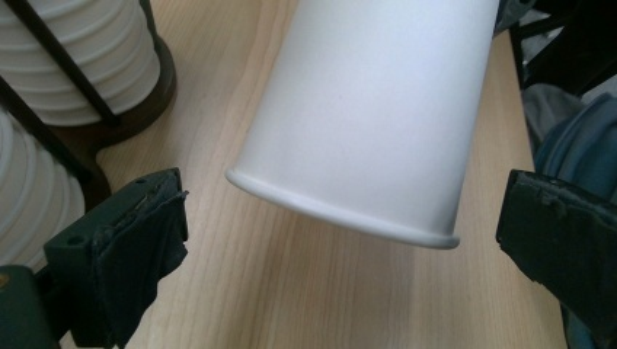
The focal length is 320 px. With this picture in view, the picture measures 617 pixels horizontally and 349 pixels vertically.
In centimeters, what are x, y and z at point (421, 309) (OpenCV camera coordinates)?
(6.6, 7.9, 18.4)

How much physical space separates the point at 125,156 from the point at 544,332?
27.8cm

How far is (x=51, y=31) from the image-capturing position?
132mm

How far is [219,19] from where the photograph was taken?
25.6cm

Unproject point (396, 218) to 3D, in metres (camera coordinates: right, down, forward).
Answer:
(0.023, 0.011, 0.081)

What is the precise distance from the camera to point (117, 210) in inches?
2.55

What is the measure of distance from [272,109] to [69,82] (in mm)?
132

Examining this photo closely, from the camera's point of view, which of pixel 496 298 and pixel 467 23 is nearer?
pixel 467 23

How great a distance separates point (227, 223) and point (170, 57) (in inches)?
4.89

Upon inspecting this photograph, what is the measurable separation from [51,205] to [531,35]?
1.558 metres

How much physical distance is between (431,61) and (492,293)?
6.95 inches

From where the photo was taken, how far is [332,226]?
20.0 centimetres

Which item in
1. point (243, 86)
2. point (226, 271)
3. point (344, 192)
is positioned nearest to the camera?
point (344, 192)

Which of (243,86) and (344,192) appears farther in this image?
(243,86)

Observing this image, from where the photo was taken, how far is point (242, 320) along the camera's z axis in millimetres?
166

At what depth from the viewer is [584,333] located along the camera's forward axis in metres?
0.181

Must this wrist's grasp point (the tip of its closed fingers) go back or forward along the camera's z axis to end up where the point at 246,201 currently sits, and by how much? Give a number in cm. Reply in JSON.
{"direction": "forward", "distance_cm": 8.1}

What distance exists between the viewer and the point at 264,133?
8.3 cm

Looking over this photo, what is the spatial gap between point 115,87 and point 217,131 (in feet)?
0.205

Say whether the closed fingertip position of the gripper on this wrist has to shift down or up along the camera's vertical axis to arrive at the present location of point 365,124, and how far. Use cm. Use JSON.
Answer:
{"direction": "up", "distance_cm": 1.9}

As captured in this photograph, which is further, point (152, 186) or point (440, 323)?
point (440, 323)

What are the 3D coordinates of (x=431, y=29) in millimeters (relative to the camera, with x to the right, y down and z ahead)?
(31, -37, 80)

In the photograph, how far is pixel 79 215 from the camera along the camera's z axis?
0.157 metres

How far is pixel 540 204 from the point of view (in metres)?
0.069

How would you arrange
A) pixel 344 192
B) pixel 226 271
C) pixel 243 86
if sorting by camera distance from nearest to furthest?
pixel 344 192 → pixel 226 271 → pixel 243 86

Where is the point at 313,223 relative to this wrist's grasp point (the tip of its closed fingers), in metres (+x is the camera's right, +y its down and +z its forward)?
(-0.007, 0.023, 0.083)

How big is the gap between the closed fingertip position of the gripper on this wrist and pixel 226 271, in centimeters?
9.5
